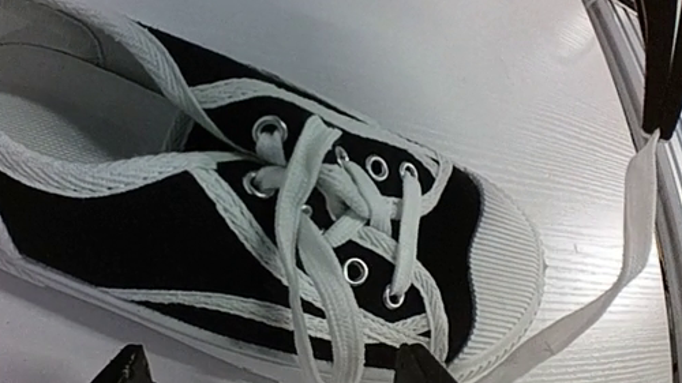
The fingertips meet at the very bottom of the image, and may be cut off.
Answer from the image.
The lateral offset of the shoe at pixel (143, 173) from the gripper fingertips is 1 in left.
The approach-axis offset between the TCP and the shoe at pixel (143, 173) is 1 in.
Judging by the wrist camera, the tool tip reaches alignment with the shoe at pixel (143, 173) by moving up.
